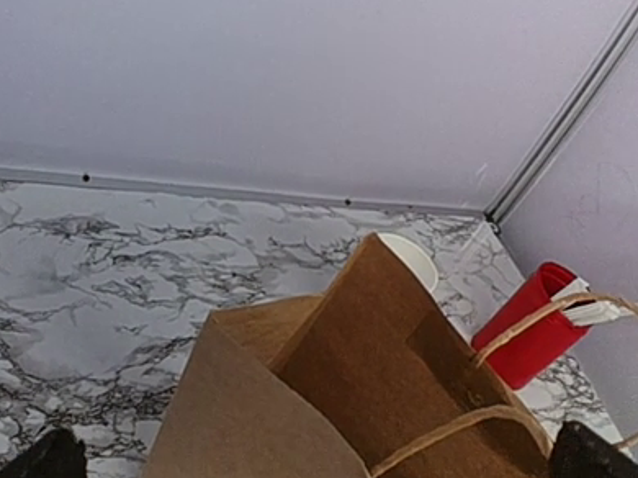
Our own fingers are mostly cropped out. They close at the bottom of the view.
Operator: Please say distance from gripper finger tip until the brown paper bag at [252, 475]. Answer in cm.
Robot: 17.8
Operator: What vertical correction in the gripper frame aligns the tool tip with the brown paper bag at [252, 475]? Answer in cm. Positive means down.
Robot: 14.6
